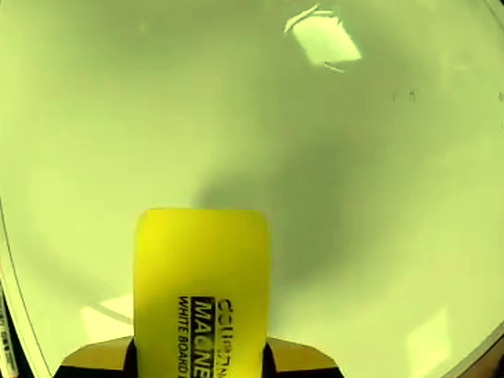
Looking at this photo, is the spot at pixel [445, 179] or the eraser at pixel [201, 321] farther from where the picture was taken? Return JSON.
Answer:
{"estimate": "spot at pixel [445, 179]"}
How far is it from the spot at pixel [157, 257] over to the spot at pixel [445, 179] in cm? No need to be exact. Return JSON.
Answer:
{"estimate_cm": 24}
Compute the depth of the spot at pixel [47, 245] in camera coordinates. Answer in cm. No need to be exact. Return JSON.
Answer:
{"estimate_cm": 16}
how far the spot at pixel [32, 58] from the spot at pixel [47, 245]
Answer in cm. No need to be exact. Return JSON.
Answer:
{"estimate_cm": 17}
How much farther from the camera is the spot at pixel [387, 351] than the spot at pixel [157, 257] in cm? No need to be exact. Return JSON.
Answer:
{"estimate_cm": 10}
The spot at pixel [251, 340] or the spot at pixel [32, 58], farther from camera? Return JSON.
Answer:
{"estimate": "spot at pixel [32, 58]"}
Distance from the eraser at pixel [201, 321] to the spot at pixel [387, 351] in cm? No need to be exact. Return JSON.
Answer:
{"estimate_cm": 18}
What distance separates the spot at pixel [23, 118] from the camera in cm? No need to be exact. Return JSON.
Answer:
{"estimate_cm": 17}
